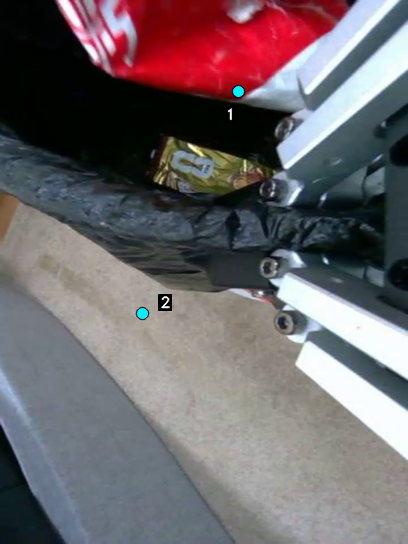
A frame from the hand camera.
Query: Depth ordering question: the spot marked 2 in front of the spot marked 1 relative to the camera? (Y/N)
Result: N
